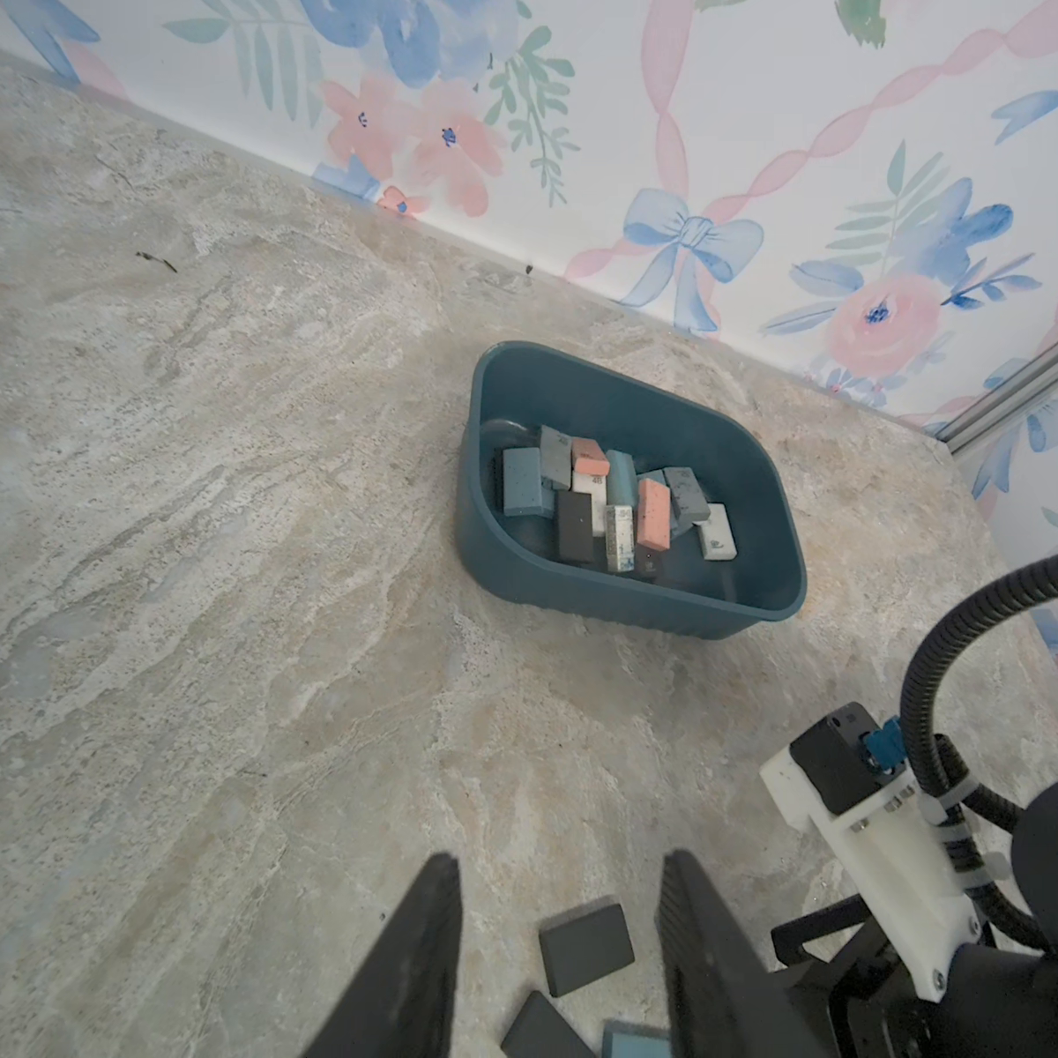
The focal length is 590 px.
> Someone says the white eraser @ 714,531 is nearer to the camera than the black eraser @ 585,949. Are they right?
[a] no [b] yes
[a]
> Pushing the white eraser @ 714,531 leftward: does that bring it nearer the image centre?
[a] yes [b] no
[a]
